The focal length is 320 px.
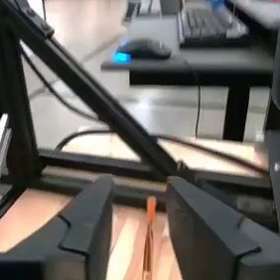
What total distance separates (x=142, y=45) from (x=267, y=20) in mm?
250

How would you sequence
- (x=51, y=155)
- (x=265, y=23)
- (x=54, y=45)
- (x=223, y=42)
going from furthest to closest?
(x=223, y=42) > (x=265, y=23) > (x=51, y=155) > (x=54, y=45)

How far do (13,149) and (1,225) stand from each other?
0.092 m

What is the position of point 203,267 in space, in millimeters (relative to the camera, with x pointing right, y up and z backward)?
(14, -30, -77)

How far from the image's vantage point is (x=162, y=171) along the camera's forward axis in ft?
1.172

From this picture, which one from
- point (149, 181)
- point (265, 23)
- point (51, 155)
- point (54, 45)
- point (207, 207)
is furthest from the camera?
point (265, 23)

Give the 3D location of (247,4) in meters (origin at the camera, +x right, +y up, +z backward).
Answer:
(0.270, 0.343, -0.832)

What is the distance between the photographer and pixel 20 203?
40.0cm

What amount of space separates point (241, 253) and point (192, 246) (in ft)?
0.076

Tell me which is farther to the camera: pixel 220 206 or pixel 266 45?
pixel 266 45

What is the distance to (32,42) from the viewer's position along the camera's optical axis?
0.322 m

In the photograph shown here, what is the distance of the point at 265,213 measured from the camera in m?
0.345

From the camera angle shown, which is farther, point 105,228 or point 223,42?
point 223,42

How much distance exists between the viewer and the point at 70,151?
1.588 feet

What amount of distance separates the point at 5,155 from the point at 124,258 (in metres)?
0.182

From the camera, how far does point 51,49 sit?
1.061 feet

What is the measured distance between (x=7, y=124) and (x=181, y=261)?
0.332 metres

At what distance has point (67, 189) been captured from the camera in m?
0.406

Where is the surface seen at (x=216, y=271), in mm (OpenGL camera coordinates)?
(16, -28, -70)

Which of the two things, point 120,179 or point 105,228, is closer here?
point 105,228

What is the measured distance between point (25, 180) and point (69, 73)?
167mm

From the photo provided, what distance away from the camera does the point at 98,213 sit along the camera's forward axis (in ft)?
0.248

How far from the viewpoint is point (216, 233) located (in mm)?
69
